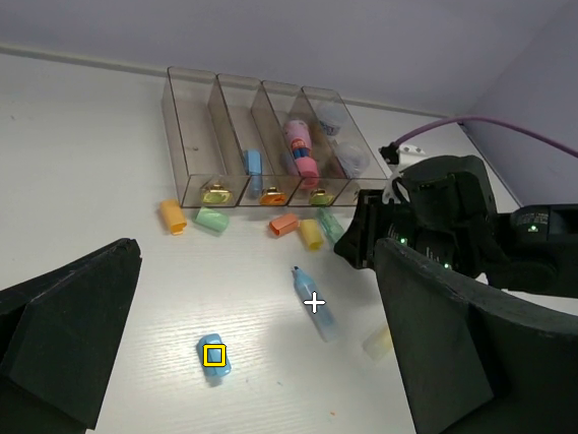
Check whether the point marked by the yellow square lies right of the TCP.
Nope.

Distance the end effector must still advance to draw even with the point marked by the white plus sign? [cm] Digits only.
13.1

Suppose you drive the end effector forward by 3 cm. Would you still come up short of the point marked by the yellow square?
Yep.

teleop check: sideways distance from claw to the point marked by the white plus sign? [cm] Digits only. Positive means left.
-5.9

